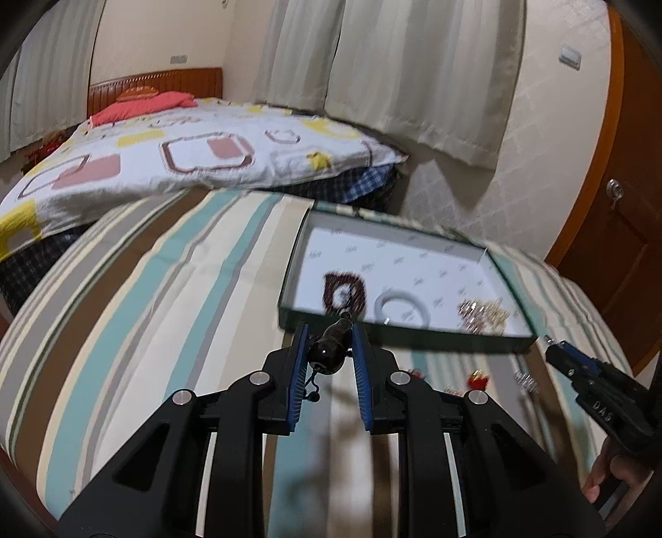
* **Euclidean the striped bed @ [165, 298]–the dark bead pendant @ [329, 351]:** 22.1 cm
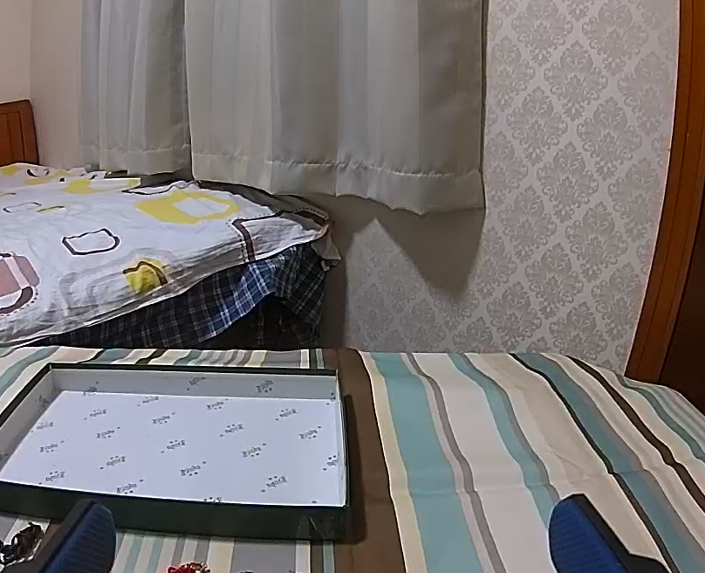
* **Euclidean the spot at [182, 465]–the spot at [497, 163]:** 78.2 cm
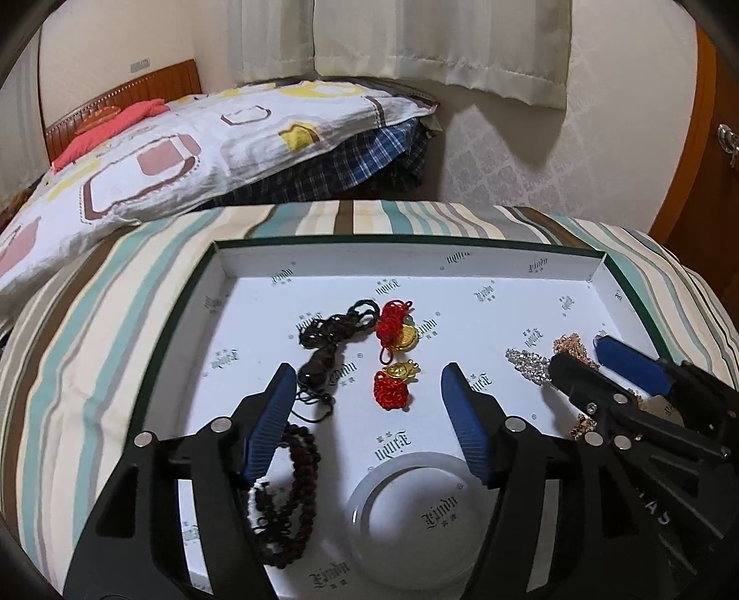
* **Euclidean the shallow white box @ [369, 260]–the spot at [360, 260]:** 0.7 cm
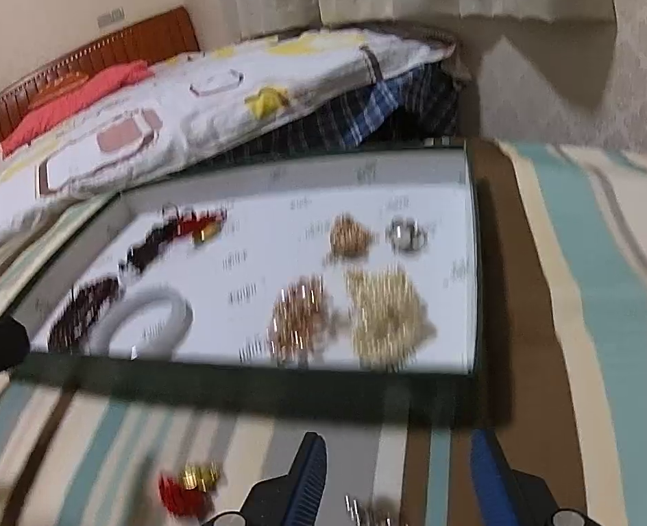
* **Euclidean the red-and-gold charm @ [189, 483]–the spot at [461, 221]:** 21.8 cm
